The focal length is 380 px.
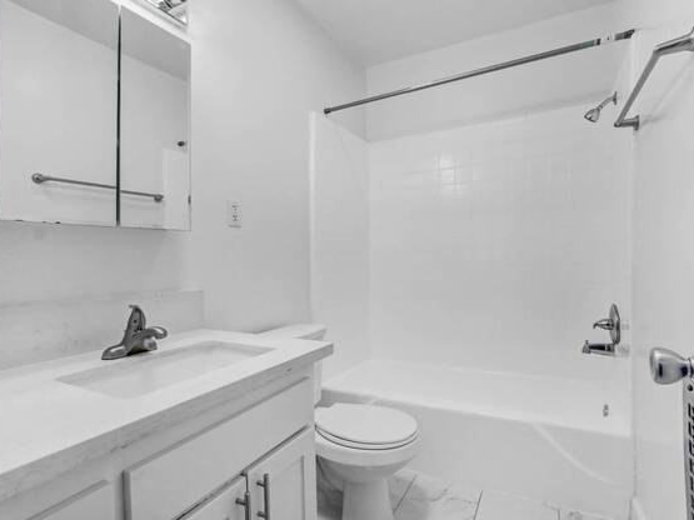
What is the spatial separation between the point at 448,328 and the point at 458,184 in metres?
0.96

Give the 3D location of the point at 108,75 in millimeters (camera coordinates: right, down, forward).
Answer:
(-725, -562, 1182)

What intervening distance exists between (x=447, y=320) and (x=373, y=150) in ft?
4.36

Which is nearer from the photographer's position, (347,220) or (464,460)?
(464,460)

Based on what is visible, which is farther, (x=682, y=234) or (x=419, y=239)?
(x=419, y=239)

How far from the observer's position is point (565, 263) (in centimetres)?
218

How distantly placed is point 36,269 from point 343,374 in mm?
1697

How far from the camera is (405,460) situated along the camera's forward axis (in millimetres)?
1399

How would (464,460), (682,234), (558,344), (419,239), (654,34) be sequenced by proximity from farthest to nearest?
(419,239)
(558,344)
(464,460)
(654,34)
(682,234)

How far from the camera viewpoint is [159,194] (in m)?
1.33

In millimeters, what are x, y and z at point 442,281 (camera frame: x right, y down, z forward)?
(645, 147, 2539)

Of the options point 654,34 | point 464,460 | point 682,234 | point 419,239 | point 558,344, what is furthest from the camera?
point 419,239

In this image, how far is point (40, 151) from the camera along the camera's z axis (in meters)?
1.04

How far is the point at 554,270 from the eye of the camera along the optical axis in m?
2.21

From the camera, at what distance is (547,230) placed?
224 cm

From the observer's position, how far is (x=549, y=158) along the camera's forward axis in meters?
2.23

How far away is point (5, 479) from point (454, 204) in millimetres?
2412

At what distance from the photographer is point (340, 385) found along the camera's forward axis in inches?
82.7

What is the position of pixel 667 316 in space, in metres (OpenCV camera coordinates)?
(0.85, 0.15, 0.98)

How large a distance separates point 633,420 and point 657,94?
1.21 meters

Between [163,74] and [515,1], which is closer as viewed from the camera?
[163,74]

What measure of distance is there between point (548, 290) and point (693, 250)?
155 centimetres

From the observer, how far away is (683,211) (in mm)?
850
